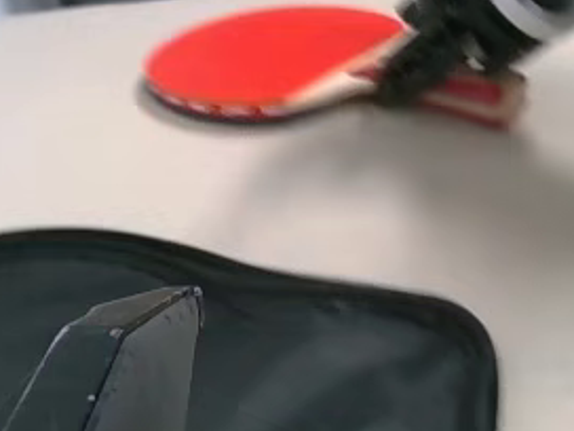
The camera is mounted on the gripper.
Next: the point at 391,398 or the point at 551,256, which is closer to the camera?

the point at 391,398

In three-dimensional space, how far apart are the point at 26,286 and the point at 395,70?

roughly 0.21 m

If you stretched a string from the point at 509,146 straight to the point at 378,195, how long would it be?

roughly 0.07 m

Find the real distance, not the image one, between the point at 391,398 and the point at 108,271.

roughly 0.14 m

0.7 m — is the point at 26,286 closer than that to the camera? (Y/N)

Y

Need to know the nearer one: the point at 108,271 or the point at 395,70.

the point at 108,271

At what distance from the camera does the point at 509,146 appear?

roughly 0.40 m

Need depth of the point at 378,195 from the camera.

roughly 0.39 m

